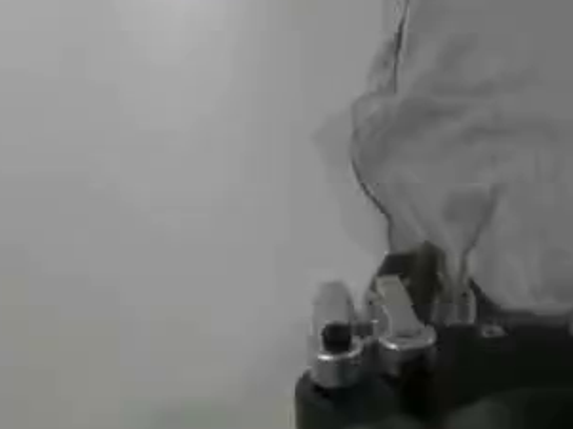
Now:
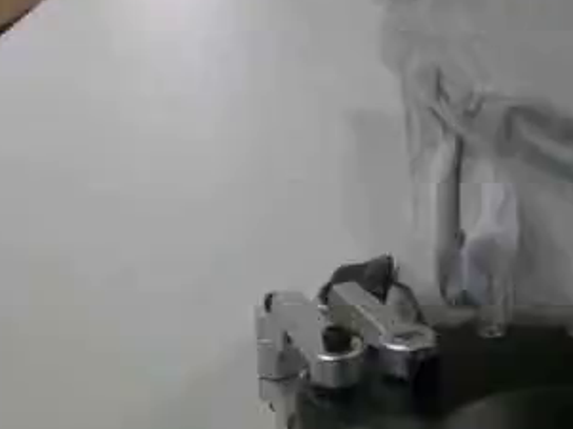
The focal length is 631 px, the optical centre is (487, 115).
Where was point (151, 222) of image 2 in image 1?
[108, 92]
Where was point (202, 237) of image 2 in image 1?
[150, 105]
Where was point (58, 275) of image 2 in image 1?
[28, 124]
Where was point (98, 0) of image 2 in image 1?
out of view
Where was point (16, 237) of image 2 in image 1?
out of view
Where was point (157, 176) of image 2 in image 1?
[117, 62]
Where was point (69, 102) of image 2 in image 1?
[47, 7]
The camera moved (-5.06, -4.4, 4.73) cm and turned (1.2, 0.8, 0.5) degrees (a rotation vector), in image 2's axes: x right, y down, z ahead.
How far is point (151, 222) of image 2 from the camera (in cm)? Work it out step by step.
Match in image 1: (108, 92)
Lens distortion: small
Without the rotation = (108, 92) rotated by (-1.2, -0.8, -0.5) degrees = (96, 108)
Disparity in y = 108 - 222 = -114 px
Pixels from centre = 108 - 115 = -7 px
Depth = (focal length · move down - pixels from centre · move ahead) / disparity = (631 · (-4.4) - (-7) · 4.73) / (-114) = (-2776.4 - (-33.11)) / (-114) = -2743.29 / (-114) = 24.1 cm
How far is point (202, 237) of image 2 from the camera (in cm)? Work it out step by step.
Match in image 1: (150, 105)
Lens distortion: small
Without the rotation = (150, 105) rotated by (-1.2, -0.8, -0.5) degrees = (139, 121)
Disparity in y = 121 - 237 = -116 px
Pixels from centre = 121 - 115 = 6 px
Depth = (focal length · move down - pixels from centre · move ahead) / disparity = (631 · (-4.4) - 6 · 4.73) / (-116) = (-2776.4 - 28.38) / (-116) = -2804.78 / (-116) = 24.2 cm
